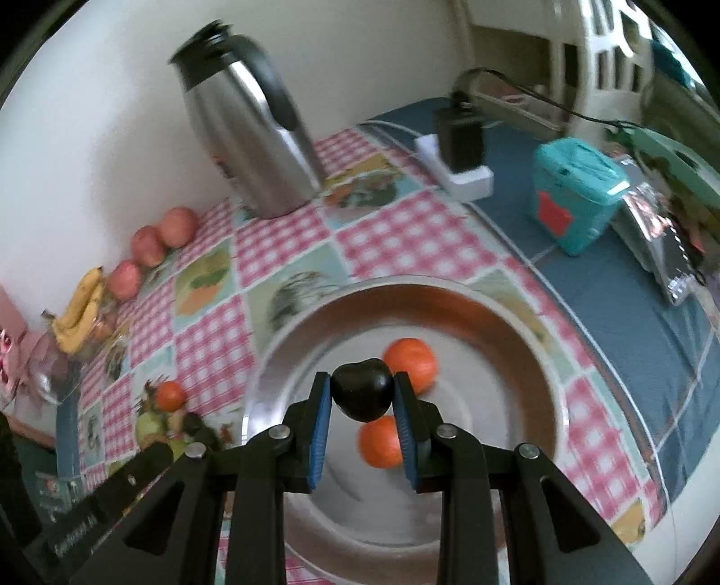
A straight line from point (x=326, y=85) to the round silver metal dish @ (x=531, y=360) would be 19.0 in long.
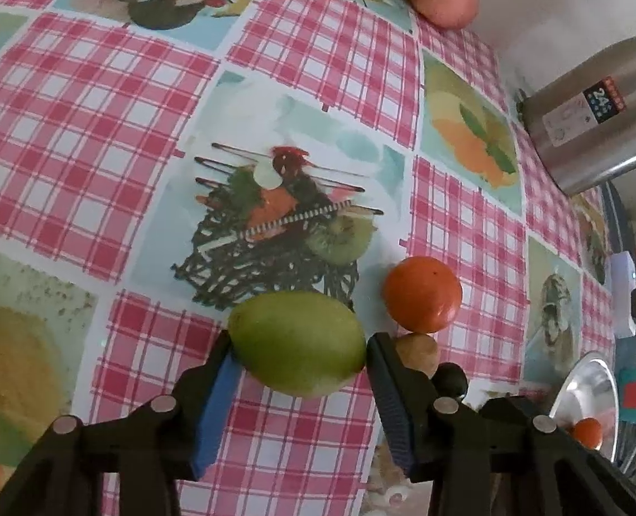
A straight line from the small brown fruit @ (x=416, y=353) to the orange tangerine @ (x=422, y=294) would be 1.0 in long.
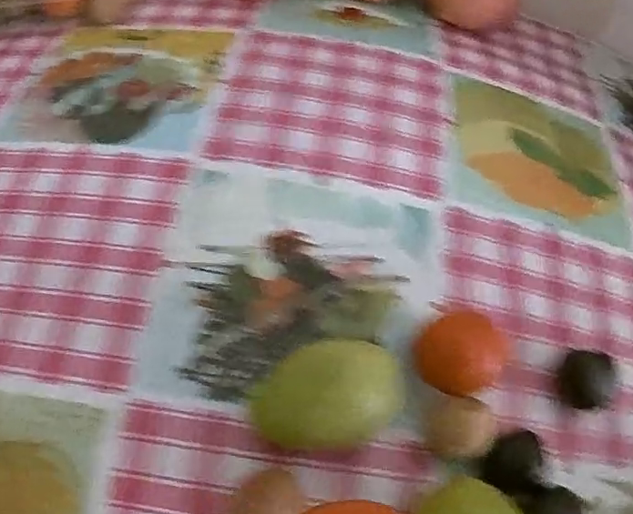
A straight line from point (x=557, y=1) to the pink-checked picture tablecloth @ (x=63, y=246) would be 16.4 in long.
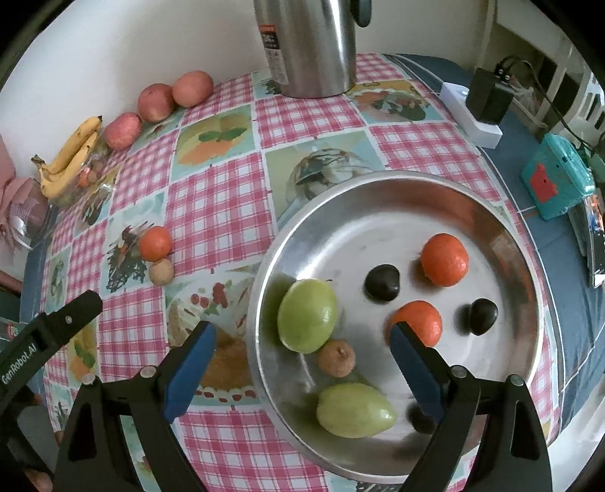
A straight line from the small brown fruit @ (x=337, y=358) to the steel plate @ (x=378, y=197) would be 4.9 in long.
